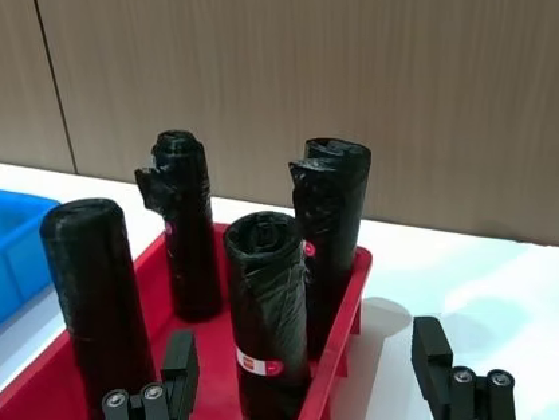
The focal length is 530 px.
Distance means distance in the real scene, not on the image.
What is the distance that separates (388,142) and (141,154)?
312 millimetres

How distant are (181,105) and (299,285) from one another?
15.49 inches

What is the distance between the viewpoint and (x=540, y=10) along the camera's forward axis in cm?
42.9

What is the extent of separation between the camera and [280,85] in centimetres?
55.2

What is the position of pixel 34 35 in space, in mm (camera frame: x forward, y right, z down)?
(636, -300, -213)

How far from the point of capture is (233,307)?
27.6cm

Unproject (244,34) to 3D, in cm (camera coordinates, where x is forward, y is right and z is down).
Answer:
(53.9, -3.6, -18.3)

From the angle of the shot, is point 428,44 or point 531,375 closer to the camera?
point 531,375

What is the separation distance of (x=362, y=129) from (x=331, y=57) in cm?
8.1

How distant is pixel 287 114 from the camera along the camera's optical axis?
1.858 feet

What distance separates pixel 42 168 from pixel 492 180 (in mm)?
587

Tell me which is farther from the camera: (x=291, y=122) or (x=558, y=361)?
(x=291, y=122)

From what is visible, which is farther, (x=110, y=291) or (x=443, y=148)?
(x=443, y=148)

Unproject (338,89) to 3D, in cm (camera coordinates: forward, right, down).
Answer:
(53.1, 6.0, -12.3)

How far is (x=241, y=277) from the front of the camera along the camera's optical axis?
0.257 m

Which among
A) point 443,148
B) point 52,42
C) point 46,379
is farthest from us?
point 52,42

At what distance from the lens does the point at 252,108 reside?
0.577 m

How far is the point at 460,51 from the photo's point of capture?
470 millimetres

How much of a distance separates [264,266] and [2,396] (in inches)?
6.95

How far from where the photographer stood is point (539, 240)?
0.529 metres

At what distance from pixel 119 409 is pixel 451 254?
0.444m

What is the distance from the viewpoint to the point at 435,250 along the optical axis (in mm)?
533

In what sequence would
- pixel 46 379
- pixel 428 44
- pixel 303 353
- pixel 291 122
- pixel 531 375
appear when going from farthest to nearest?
pixel 291 122 → pixel 428 44 → pixel 531 375 → pixel 46 379 → pixel 303 353
